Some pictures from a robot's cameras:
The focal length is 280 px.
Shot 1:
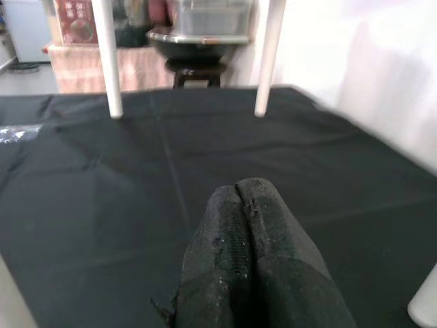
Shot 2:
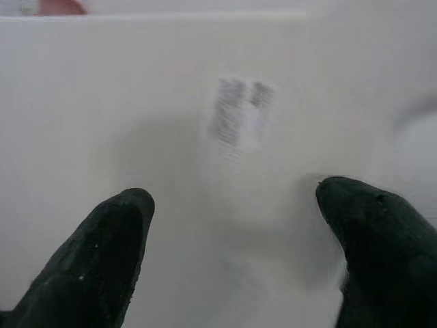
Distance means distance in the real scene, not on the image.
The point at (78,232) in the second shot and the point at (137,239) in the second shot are 17 millimetres apart.
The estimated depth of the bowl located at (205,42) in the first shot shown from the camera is 1046 millimetres.
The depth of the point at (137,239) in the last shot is 83 millimetres.
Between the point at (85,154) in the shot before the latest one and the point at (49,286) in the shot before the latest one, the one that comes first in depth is the point at (49,286) in the shot before the latest one.
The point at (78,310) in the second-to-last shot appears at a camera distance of 248 millimetres.
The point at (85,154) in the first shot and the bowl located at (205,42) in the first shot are 760 millimetres apart.
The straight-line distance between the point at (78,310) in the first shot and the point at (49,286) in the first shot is 43 millimetres.
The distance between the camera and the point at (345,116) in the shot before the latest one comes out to 750 millimetres.
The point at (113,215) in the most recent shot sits 76 millimetres from the camera.
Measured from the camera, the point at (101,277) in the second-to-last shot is 275 millimetres away.
